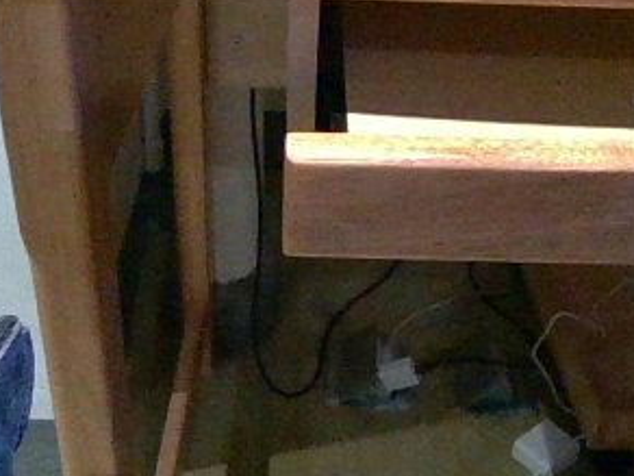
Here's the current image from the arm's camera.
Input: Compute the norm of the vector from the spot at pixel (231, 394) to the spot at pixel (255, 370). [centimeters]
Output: about 5.3 cm
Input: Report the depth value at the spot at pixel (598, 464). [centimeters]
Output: about 104.6 cm
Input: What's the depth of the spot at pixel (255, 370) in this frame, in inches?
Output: about 44.7 in
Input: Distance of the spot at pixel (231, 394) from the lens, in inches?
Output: about 43.1 in
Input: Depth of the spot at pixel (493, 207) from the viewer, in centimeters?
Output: about 30.6 cm
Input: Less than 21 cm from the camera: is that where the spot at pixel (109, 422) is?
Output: no
